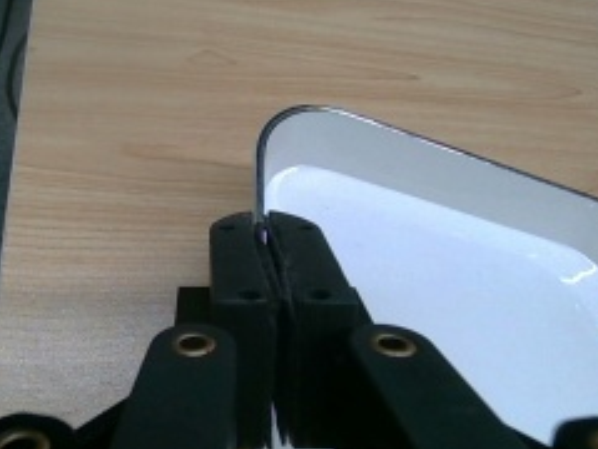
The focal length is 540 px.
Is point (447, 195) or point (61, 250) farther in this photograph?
point (447, 195)

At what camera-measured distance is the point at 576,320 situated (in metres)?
0.205

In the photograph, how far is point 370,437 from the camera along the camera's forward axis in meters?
0.067

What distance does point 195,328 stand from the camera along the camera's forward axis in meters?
0.075

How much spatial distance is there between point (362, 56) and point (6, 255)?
19.3 cm

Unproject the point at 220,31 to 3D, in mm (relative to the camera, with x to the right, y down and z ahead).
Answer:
(-37, -90, 249)

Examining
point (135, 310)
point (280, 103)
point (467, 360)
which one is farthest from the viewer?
point (280, 103)

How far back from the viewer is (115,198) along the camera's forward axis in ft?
0.567

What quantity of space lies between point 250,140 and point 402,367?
153 mm

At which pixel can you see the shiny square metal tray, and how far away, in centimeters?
(477, 290), 19.7 centimeters

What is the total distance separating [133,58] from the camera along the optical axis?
0.717ft

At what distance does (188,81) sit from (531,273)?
5.92 inches

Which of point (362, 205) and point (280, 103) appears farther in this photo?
point (280, 103)

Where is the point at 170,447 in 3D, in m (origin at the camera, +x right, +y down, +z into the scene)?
(-0.013, 0.022, 0.053)

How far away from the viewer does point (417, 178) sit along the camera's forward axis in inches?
8.08

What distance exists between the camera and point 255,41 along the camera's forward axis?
0.830ft

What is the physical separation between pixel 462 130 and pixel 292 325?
7.84 inches

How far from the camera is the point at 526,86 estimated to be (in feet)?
0.989
